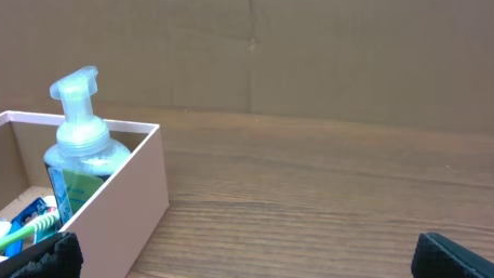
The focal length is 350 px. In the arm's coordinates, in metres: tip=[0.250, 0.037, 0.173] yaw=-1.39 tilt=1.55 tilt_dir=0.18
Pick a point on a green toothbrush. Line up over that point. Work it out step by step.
Green toothbrush: at (47, 219)
Where the gripper would land: below the picture
Offset right in the picture ≈ -0.180 m
Offset up in the picture ≈ 0.181 m
Picture right, in the arm's axes = (cos(yaw), sin(yaw)) = (cos(-1.39), sin(-1.39)) = (0.180, -0.984)
Picture up, in the arm's axes = (-sin(yaw), cos(yaw)) = (0.984, 0.180)
Move = offset right × picture right + offset up × picture up = -0.180 × (0.180, -0.984) + 0.181 × (0.984, 0.180) = (0.146, 0.210) m
Goal = tip + move = (0.250, 0.037) + (0.146, 0.210) = (0.396, 0.247) m
Distance to move = √(0.146² + 0.210²) = 0.256 m
Lined up before the move (within 0.02 m)? 0.256 ≥ 0.02, so no
